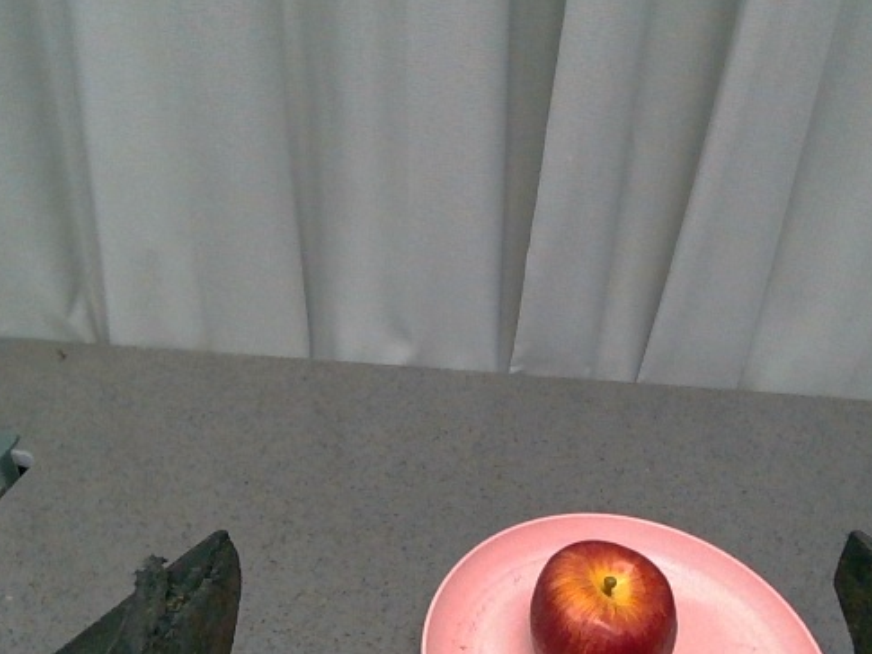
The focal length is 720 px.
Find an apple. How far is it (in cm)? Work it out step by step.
Position in the image: (603, 615)
Opposite edges: (531, 623), (676, 623)
Span in the image = 676 - 531 = 145 px
True span: about 7.5 cm
Distance = focal length * true span / span in the image = 720 * 7.5 / 145 = 37.2 cm
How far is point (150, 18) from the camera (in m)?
0.564
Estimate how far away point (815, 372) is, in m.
0.704
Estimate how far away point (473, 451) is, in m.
0.604
